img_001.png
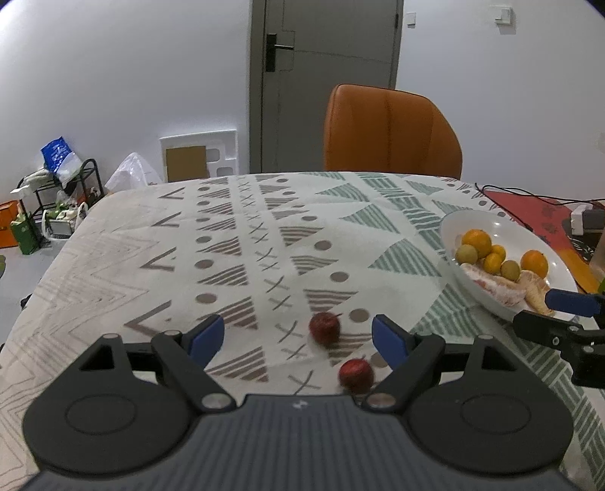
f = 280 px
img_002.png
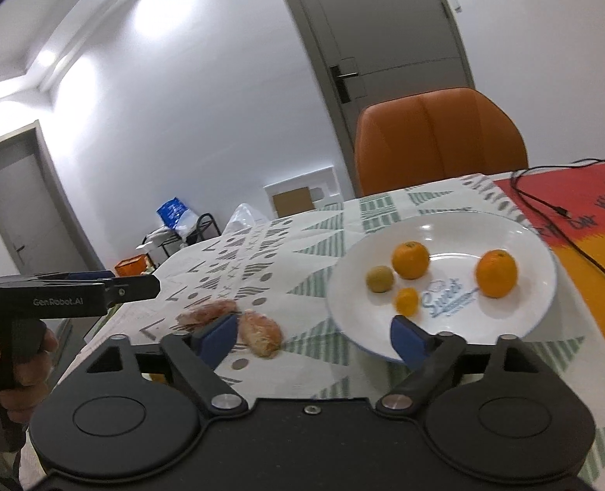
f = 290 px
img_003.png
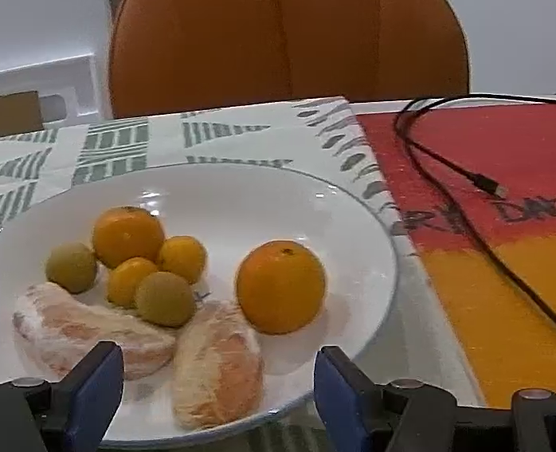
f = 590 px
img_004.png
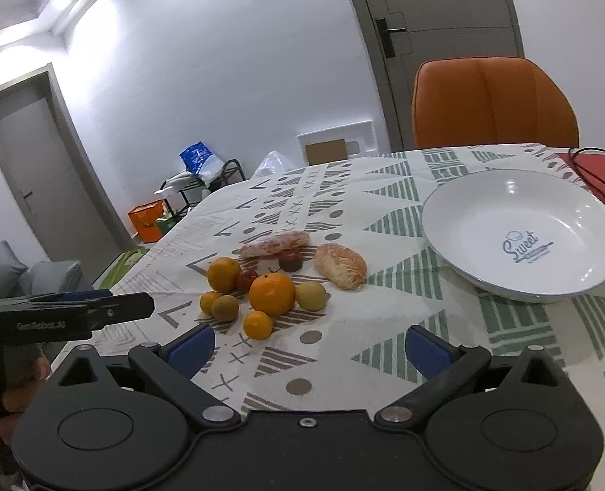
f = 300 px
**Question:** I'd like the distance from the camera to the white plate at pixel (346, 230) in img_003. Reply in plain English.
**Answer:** Along the camera's viewing axis, the white plate at pixel (346, 230) in img_003 is 283 millimeters out.

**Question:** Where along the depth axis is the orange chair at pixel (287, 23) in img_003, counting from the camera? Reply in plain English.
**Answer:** The scene depth at the orange chair at pixel (287, 23) in img_003 is 780 millimeters.

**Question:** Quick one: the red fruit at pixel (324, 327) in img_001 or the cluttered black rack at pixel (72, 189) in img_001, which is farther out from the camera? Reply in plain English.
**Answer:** Of the cluttered black rack at pixel (72, 189) in img_001 and the red fruit at pixel (324, 327) in img_001, the one sitting further away is the cluttered black rack.

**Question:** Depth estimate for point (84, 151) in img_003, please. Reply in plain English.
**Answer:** The camera's distance to point (84, 151) in img_003 comes out to 472 millimeters.

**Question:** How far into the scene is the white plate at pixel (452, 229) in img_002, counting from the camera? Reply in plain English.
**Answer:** The scene depth at the white plate at pixel (452, 229) in img_002 is 281 millimeters.

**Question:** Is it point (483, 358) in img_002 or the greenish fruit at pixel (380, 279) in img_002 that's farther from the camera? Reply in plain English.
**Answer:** Comparing the greenish fruit at pixel (380, 279) in img_002 and point (483, 358) in img_002, the more distant object is the greenish fruit at pixel (380, 279) in img_002.

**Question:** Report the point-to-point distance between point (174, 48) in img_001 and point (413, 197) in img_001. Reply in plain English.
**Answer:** The estimated distance from point (413, 197) in img_001 to point (174, 48) in img_001 is 1503 millimeters.

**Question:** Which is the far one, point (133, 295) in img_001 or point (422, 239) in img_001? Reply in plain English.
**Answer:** Of point (133, 295) in img_001 and point (422, 239) in img_001, the camera is farther from point (422, 239) in img_001.

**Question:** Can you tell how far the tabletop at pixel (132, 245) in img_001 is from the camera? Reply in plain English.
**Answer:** From where the picture was taken, the tabletop at pixel (132, 245) in img_001 is about 291 millimeters away.

